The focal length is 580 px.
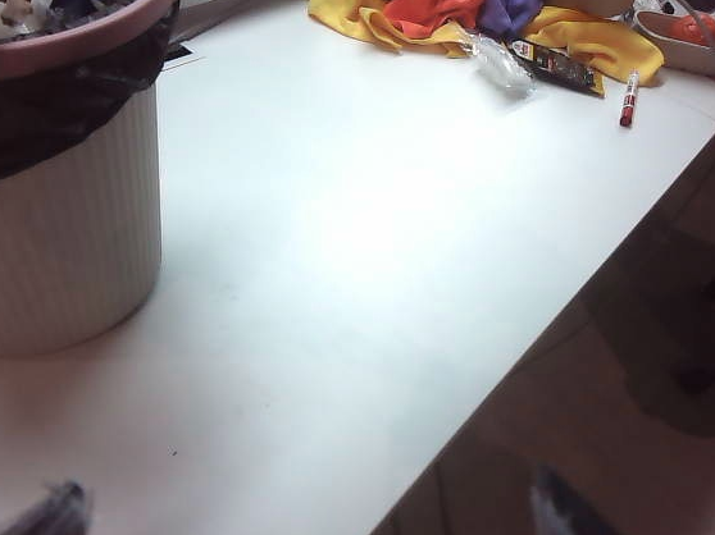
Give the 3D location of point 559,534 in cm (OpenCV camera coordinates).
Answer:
(2.8, 3.7, 8.1)

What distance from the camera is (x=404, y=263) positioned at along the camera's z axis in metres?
0.57

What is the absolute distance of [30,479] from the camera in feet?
1.26

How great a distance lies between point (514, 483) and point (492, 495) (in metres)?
0.06

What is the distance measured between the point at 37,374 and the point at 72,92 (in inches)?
9.64

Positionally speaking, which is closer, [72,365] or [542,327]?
[72,365]

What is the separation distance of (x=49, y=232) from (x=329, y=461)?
241 millimetres

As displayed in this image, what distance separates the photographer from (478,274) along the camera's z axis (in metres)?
0.57

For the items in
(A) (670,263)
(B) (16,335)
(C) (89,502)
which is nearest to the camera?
(C) (89,502)

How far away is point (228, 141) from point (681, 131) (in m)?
0.63

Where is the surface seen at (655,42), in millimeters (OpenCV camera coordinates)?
(477, -360, 928)

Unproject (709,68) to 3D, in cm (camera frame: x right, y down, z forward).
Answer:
(56.8, -32.2, 93.4)

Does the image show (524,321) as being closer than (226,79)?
Yes

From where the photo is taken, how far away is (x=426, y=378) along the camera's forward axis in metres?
0.48

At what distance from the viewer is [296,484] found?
0.41 metres

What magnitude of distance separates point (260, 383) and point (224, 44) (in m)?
0.53

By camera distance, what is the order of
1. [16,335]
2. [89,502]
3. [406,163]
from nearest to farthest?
[89,502] < [16,335] < [406,163]

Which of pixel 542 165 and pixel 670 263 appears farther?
pixel 670 263

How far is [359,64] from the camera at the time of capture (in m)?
0.82

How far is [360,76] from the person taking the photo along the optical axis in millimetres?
795

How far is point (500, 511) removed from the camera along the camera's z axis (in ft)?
3.90

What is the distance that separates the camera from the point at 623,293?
65.35 inches

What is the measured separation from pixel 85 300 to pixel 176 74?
1.335 feet
